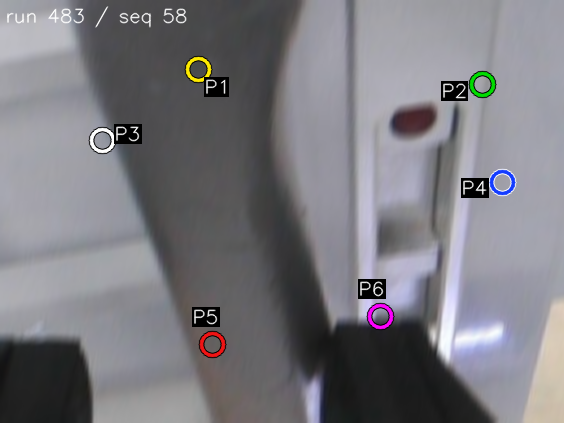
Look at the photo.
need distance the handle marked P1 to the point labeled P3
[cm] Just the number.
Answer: 13.5
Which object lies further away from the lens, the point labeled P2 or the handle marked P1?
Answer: point labeled P2
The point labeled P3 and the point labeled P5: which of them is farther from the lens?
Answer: point labeled P3
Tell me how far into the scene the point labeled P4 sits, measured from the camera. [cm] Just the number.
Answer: 22.4
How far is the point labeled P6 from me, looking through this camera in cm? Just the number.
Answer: 24.3
